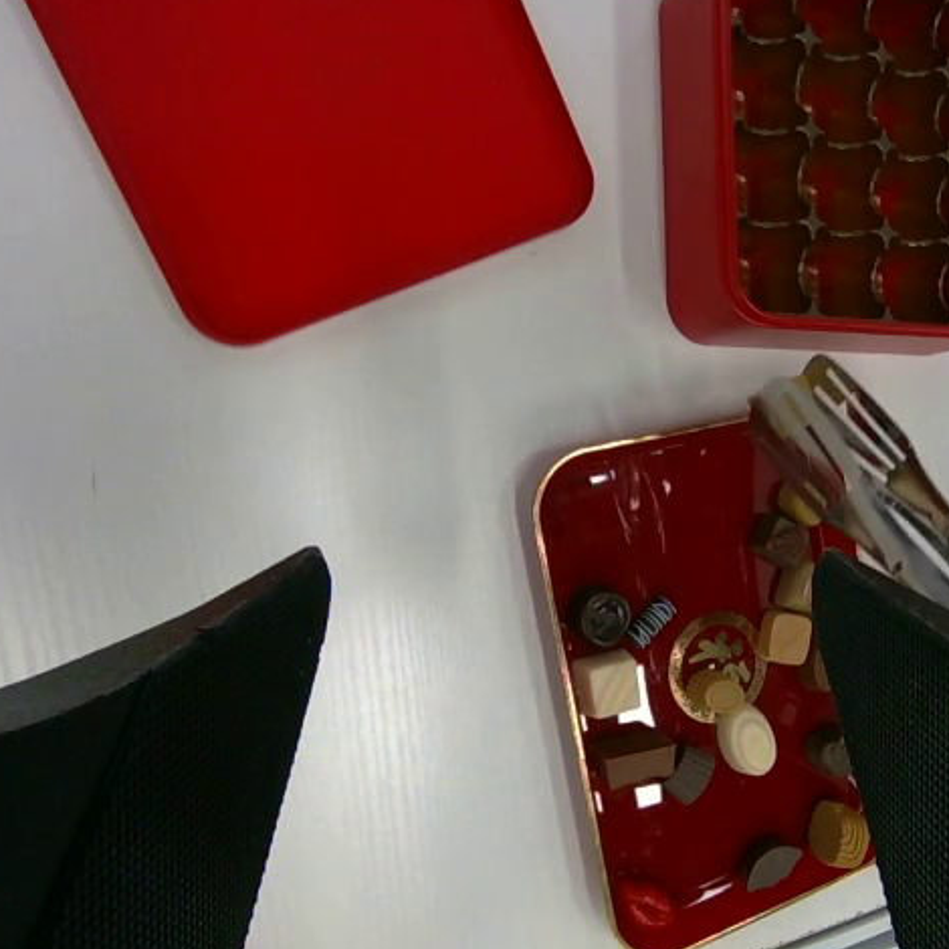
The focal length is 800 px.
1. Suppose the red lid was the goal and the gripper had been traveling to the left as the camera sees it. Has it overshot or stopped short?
stopped short
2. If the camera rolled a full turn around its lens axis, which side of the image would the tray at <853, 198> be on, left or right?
right
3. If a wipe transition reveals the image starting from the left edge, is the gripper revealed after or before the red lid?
after
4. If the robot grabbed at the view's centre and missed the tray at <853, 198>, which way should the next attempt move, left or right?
right
